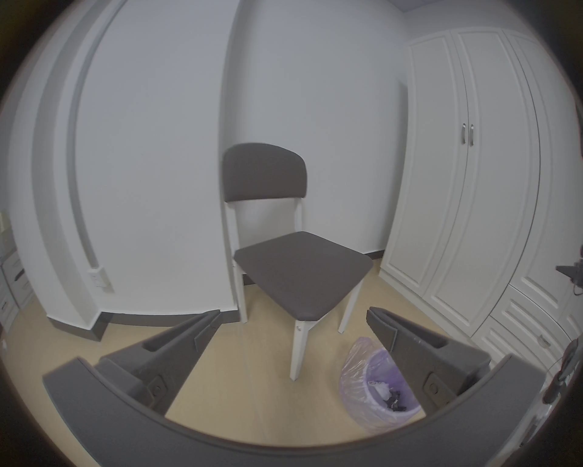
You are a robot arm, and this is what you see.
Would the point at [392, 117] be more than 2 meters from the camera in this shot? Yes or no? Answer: no
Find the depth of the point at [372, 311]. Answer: 0.082 meters
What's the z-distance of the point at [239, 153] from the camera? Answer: 0.464 meters
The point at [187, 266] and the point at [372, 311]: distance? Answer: 0.653 meters
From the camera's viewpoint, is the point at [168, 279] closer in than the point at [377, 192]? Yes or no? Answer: yes
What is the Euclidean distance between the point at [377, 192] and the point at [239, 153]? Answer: 1.028 meters
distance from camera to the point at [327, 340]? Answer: 0.651 meters
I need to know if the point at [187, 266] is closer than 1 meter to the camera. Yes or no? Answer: yes
